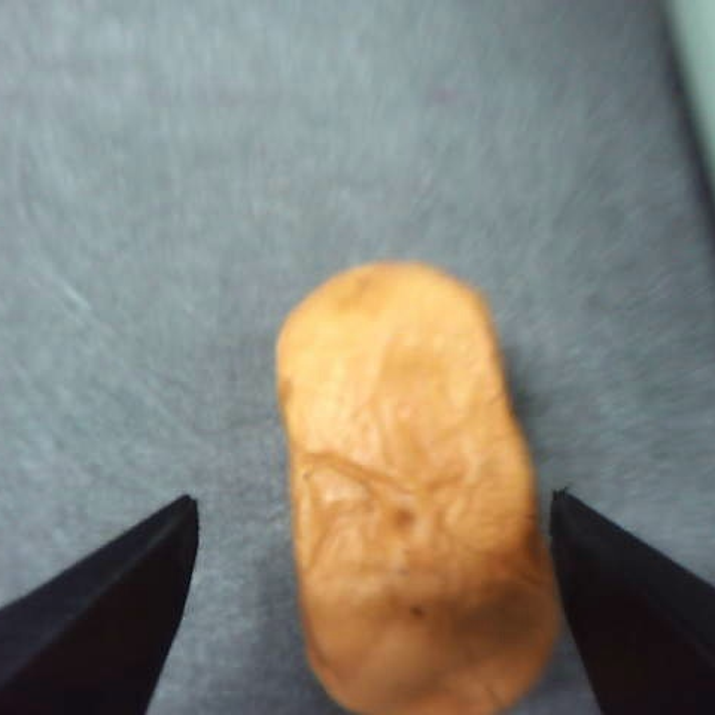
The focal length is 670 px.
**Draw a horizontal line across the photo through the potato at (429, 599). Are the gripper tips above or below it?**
The gripper tips appear above the potato at (429, 599) in the photo.

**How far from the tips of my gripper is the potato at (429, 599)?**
1.7cm from the fingertips.

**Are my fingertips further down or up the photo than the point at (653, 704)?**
The fingertips are further up in the photo.

